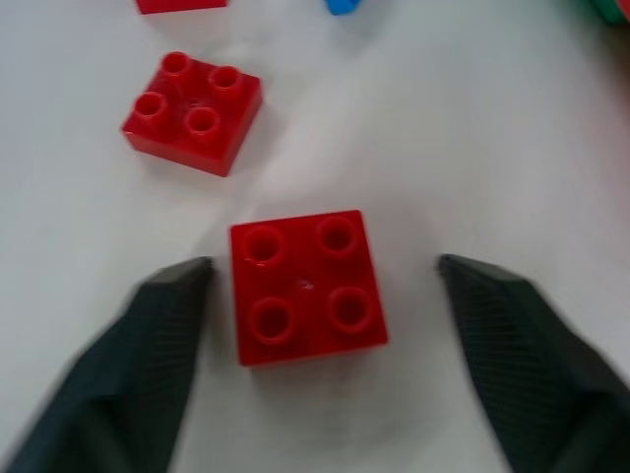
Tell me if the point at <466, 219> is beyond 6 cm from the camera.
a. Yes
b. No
a
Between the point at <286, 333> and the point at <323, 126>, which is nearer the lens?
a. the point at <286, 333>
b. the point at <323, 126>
a
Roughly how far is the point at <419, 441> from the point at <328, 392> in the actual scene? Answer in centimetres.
2.3 cm
